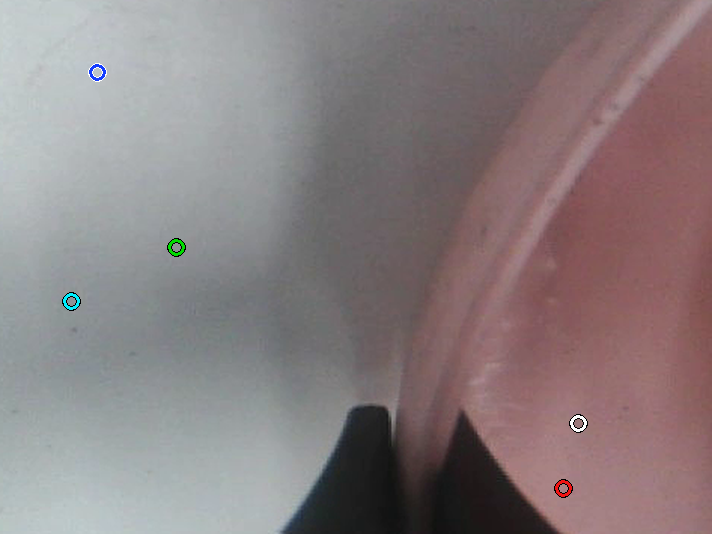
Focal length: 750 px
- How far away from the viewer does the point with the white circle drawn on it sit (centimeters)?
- About 13.1 cm.
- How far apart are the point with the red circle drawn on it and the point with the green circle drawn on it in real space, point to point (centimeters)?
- Roughly 8.0 cm in a straight line.
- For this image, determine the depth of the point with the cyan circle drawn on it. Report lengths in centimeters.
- Depth: 12.9 cm.
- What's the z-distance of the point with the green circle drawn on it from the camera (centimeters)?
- About 12.9 cm from the camera.
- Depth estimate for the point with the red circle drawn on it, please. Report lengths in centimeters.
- The depth is 13.4 cm.
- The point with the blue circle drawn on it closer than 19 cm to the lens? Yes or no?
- yes
